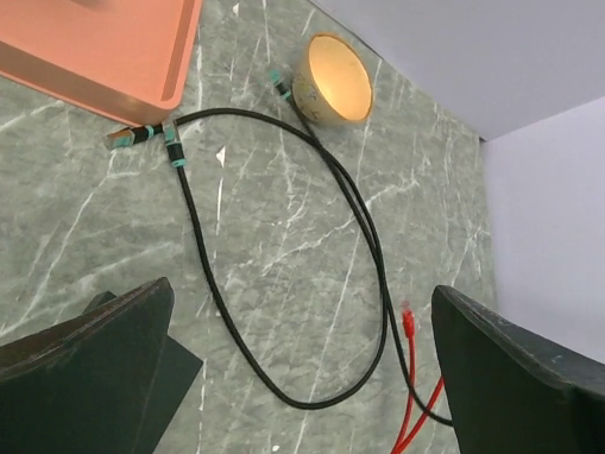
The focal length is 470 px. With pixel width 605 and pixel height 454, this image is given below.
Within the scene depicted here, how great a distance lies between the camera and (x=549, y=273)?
0.821m

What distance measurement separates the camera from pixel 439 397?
25.33 inches

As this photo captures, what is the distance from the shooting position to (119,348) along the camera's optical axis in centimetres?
11.3

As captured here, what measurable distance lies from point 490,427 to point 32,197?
362 millimetres

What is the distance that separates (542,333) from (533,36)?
1.634ft

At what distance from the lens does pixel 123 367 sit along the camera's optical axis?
0.114m

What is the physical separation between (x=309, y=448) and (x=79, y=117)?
381 mm

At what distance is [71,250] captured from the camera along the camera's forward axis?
36.5 centimetres

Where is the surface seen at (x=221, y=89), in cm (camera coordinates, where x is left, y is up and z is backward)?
(8.7, 14.8, -50.9)

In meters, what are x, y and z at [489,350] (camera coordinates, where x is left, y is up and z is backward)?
(-0.039, -0.026, -0.096)

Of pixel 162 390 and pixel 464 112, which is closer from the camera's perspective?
pixel 162 390

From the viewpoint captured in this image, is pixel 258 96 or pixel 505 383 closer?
pixel 505 383

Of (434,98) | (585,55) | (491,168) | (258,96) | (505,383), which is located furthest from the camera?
(491,168)

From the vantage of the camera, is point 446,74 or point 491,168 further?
point 491,168

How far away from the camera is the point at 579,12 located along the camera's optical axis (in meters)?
0.649

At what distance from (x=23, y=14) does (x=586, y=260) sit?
0.847 metres

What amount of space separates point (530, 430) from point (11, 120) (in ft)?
1.314

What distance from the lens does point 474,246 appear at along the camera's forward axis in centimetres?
82.5

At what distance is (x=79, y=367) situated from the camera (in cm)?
9.4

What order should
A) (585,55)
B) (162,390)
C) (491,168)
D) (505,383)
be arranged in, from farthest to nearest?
(491,168) → (585,55) → (162,390) → (505,383)

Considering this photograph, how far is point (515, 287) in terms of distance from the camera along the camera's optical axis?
863 mm

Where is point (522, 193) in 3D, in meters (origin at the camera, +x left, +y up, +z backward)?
(-0.432, 0.067, -0.898)

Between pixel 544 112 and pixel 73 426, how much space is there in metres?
0.970
